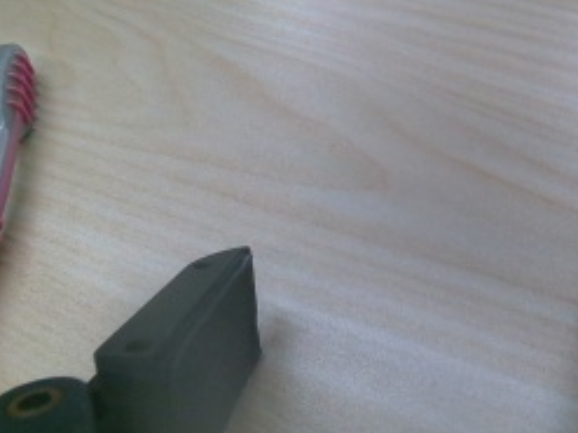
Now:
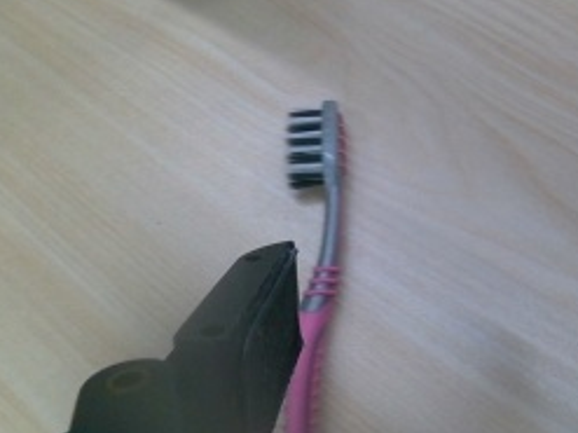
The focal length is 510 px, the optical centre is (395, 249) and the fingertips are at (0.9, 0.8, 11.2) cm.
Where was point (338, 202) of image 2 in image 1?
[8, 146]
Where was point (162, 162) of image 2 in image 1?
out of view
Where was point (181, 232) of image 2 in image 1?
out of view
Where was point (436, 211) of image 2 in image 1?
[145, 145]
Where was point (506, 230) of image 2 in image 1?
[229, 150]
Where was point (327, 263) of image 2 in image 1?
out of view
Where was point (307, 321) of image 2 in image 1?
out of view
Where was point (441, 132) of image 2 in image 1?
[157, 68]
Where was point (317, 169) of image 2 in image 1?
out of view
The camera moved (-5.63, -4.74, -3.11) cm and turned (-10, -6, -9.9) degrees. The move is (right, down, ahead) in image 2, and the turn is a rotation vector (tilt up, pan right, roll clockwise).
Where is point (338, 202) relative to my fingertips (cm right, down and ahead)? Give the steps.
In image 1: (8, 146)
Lens distortion: small
With the camera's turn undone = (8, 146) rotated by (10, 6, 9.9) degrees = (96, -1)
Parallax in x = 96 - 338 = -242 px
Pixels from centre = 96 - 395 = -299 px
Depth = (focal length * move right - pixels from centre * move ahead) / parallax = (510 * (-5.63) - (-299) * (-3.11)) / (-242) = (-2871.3 - 929.89) / (-242) = -3801.19 / (-242) = 15.7 cm
Right of the camera = (x - centre x) * depth / focal length = (338 - 395) * 15.7 / 510 = -1.8 cm
Down from the camera = (y - centre y) * depth / focal length = (202 - 249) * 15.7 / 510 = -1.4 cm
Offset = (right, down, depth) - fingertips = (-1.8, -1.4, 15.7) - (0.9, 0.8, 11.2) = (-2.7, -2.2, 4.5) cm
If I closed now, would that point be between the fingertips? no
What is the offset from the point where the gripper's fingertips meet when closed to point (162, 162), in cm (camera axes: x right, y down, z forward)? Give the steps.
In image 1: out of view, so can't triangulate
Depth by eye ≈ 16.8 cm
Right of the camera = (x - centre x) * depth / focal length = (162 - 395) * 16.8 / 510 = -7.7 cm
Down from the camera = (y - centre y) * depth / focal length = (162 - 249) * 16.8 / 510 = -2.9 cm
Offset = (right, down, depth) - fingertips = (-7.7, -2.9, 16.8) - (0.9, 0.8, 11.2) = (-8.6, -3.7, 5.6) cm
If I closed now, would that point be between the fingertips? no
